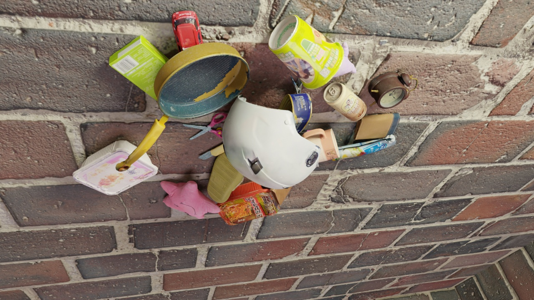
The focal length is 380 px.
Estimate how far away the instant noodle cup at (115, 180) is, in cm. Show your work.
Edges: (86, 186), (147, 154)
True span ~ 17.4 cm
Span in the image = sqrt((147 - 86)**2 + (186 - 154)**2) = 69 px
Depth = focal length * true span / span in the image = 380 * 17.4 / 69 = 95.8 cm
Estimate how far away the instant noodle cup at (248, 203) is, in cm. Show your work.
Edges: (218, 213), (276, 197)
True span ~ 19.3 cm
Span in the image = sqrt((276 - 218)**2 + (213 - 197)**2) = 60 px
Depth = focal length * true span / span in the image = 380 * 19.3 / 60 = 122.2 cm
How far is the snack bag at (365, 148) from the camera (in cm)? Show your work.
Edges: (339, 154), (396, 140)
True span ~ 17.1 cm
Span in the image = sqrt((396 - 339)**2 + (154 - 140)**2) = 59 px
Depth = focal length * true span / span in the image = 380 * 17.1 / 59 = 110.1 cm
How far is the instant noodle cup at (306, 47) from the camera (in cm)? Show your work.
Edges: (271, 32), (335, 73)
True span ~ 15.1 cm
Span in the image = sqrt((335 - 271)**2 + (73 - 32)**2) = 76 px
Depth = focal length * true span / span in the image = 380 * 15.1 / 76 = 75.5 cm
